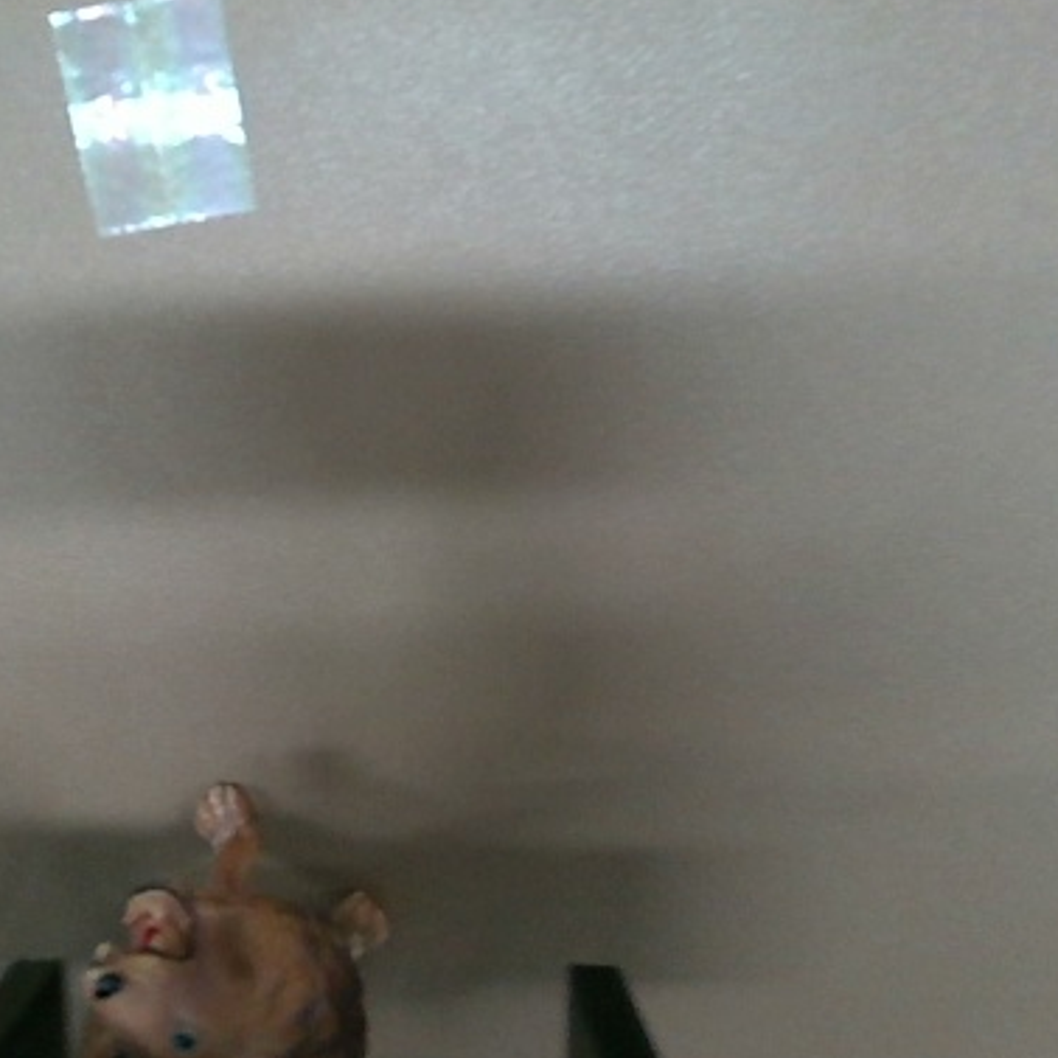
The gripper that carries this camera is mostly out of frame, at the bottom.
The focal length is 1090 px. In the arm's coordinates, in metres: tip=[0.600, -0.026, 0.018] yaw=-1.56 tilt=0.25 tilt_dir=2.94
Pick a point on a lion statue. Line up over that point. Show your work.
Lion statue: at (217, 1036)
Going straight down, the gripper lands at: (316, 1006)
Error right in the picture ≈ -0.007 m
Error up in the picture ≈ 0.023 m (measured parallel to the ground, though from here the point appears below the landing spot)
Picture right, in the arm's axes = (cos(yaw), sin(yaw)) = (cos(-1.56), sin(-1.56)) = (0.011, -1.000)
Picture up, in the arm's axes = (-sin(yaw), cos(yaw)) = (1.000, 0.011)
Move = error right × picture right + error up × picture up = -0.007 × (0.011, -1.000) + 0.023 × (1.000, 0.011) = (0.023, 0.007) m
New position = tip + move = (0.600, -0.026) + (0.023, 0.007) = (0.623, -0.019) m
Distance to move = √(0.023² + 0.007²) = 0.024 m
Lined up to begin with (within 0.02 m)? 0.024 ≥ 0.02, so no
